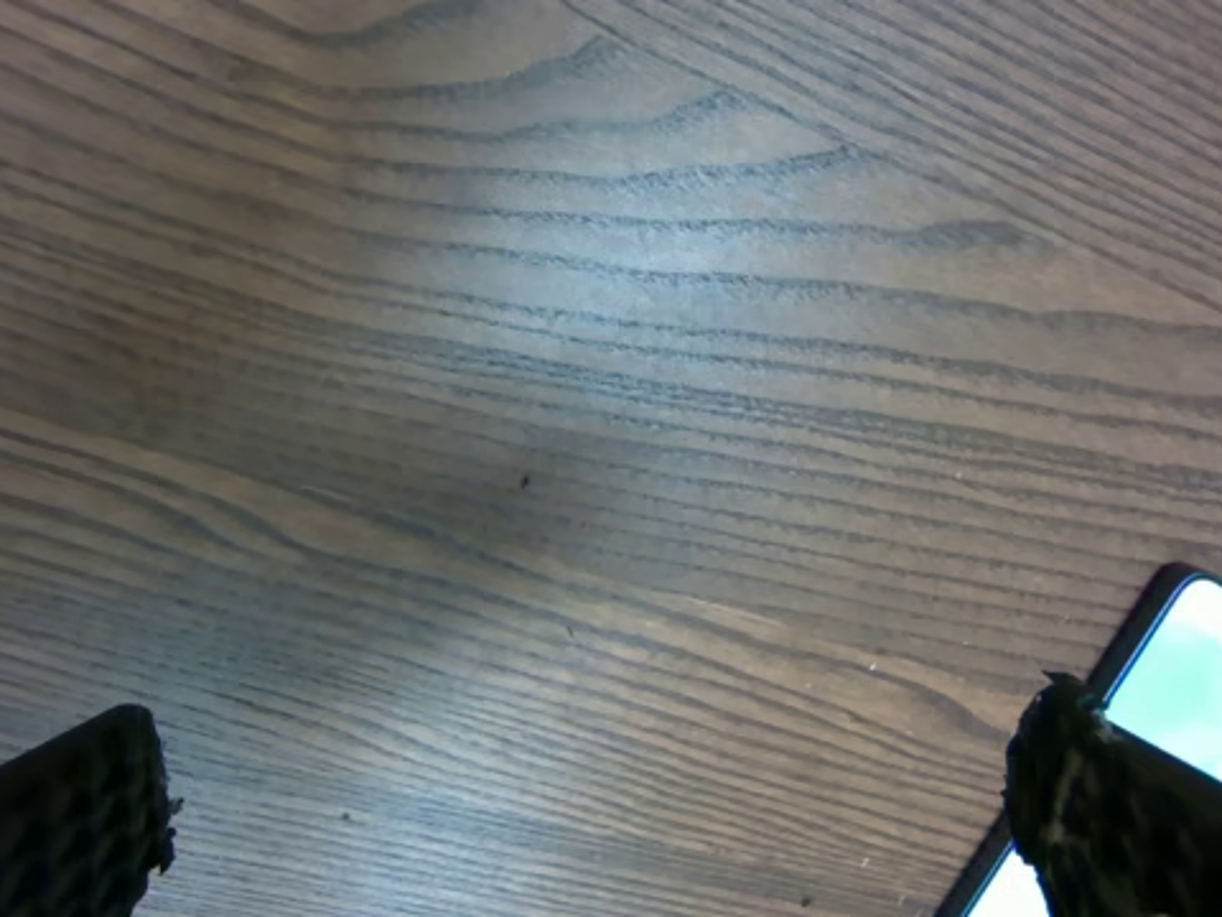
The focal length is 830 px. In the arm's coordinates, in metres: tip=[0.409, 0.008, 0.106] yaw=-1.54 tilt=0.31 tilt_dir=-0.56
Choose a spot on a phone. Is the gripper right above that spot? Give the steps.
Phone: at (1218, 678)
Going straight down, the gripper lands at: (484, 509)
Offset right in the picture: about 0.214 m
Offset up in the picture: about -0.057 m
Picture right, in the arm's axes = (cos(yaw), sin(yaw)) = (cos(-1.54), sin(-1.54)) = (0.031, -1.000)
Picture up, in the arm's axes = (-sin(yaw), cos(yaw)) = (1.000, 0.031)
Move = offset right * picture right + offset up * picture up = 0.214 * (0.031, -1.000) + (-0.057) * (1.000, 0.031) = (-0.050, -0.216) m
New position = tip + move = (0.409, 0.008) + (-0.050, -0.216) = (0.359, -0.208) m
Distance to move = sqrt((-0.050)^2 + (-0.216)^2) = 0.222 m
Lined up (within 0.02 m)? 0.222 >= 0.02, so no
